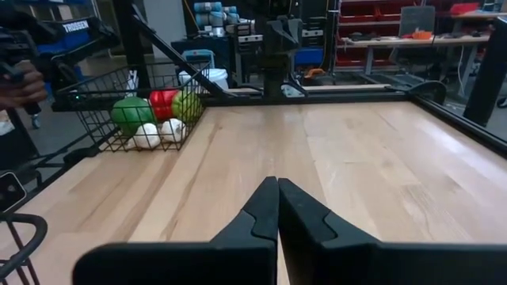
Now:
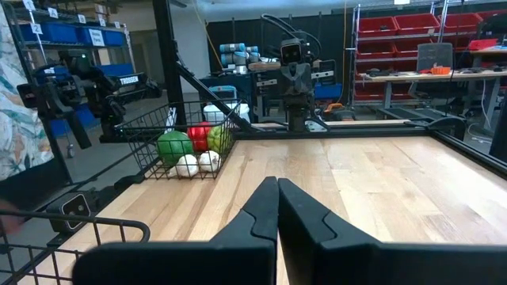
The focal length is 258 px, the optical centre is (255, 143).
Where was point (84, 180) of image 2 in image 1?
[53, 152]
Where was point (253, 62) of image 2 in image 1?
[232, 24]
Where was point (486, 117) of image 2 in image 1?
[460, 84]
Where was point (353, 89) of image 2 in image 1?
[335, 55]
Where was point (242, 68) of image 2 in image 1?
[219, 30]
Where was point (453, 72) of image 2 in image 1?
[434, 37]
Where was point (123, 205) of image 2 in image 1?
[71, 182]
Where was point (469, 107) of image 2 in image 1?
[446, 73]
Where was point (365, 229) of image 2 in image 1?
[340, 202]
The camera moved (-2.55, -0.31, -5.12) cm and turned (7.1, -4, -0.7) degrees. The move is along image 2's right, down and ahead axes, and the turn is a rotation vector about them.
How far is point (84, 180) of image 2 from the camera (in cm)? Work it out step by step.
Same point in image 1: (53, 152)
Lens distortion: small
Corrected for the turn = (53, 152) rotated by (-7.1, 4, 0.7) degrees = (78, 181)
Shift in x = 78 − 84 = -6 px, too small to triangulate
Depth ≈ 254.7 cm
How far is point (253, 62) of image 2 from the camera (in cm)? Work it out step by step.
Same point in image 1: (232, 24)
Lens distortion: small
Corrected for the turn = (232, 24) rotated by (-7.1, 4, 0.7) degrees = (252, 61)
Shift in x = 252 − 253 = -1 px, too small to triangulate
Depth ≈ 287.1 cm
